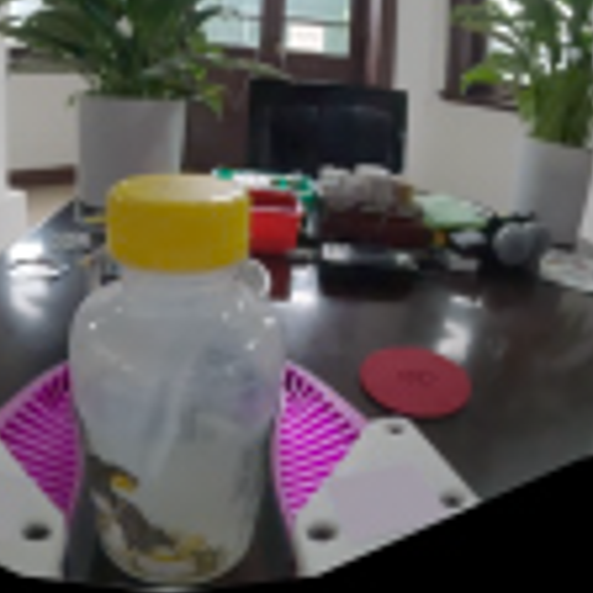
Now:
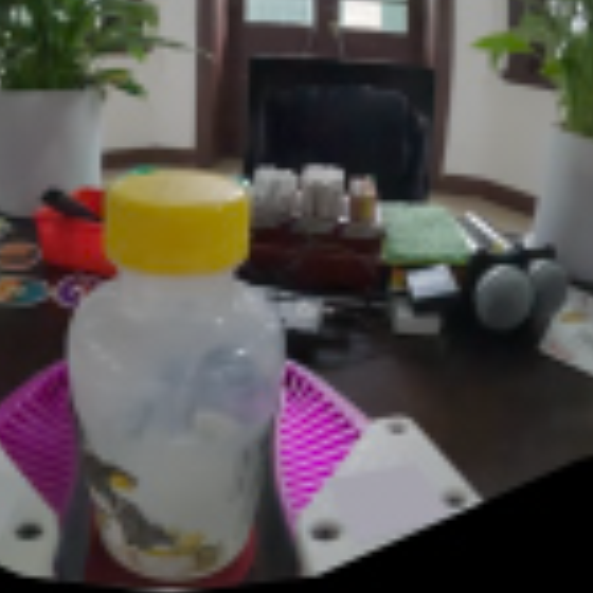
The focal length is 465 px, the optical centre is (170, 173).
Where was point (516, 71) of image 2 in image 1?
[453, 91]
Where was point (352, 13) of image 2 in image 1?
[296, 36]
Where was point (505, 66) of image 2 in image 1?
[443, 86]
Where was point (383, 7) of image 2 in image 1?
[326, 31]
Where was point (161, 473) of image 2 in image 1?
moved
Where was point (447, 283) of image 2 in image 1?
[477, 236]
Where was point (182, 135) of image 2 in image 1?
hidden
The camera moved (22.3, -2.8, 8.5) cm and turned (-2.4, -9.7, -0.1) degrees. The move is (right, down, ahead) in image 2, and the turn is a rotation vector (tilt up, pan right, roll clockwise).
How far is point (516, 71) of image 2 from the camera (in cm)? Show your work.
Match in image 1: (453, 91)
Lens distortion: too large to triangulate
Estimated depth ≈ 241.4 cm
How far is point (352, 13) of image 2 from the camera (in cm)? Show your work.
Match in image 1: (296, 36)
Lens distortion: too large to triangulate
Estimated depth ≈ 328.4 cm
